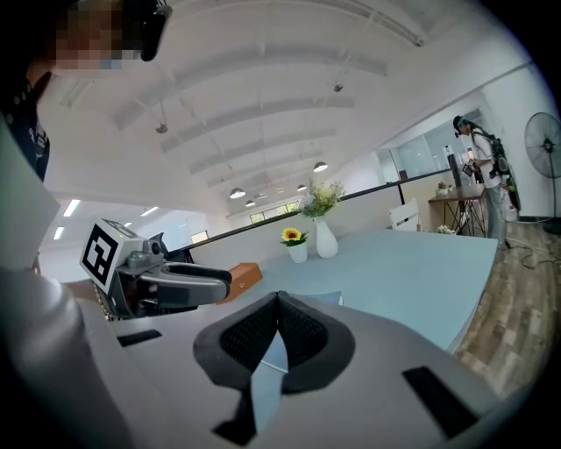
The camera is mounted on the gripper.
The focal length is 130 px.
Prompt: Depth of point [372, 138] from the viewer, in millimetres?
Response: Somewhere near 2875 millimetres.

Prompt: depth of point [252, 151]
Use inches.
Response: About 152.7 inches.

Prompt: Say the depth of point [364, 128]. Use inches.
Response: That's 116.4 inches.

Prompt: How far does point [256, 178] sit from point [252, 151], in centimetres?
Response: About 156.1 centimetres apart.

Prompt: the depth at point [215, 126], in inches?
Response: Estimated at 102.6 inches.

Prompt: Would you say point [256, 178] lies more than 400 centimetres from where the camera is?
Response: yes

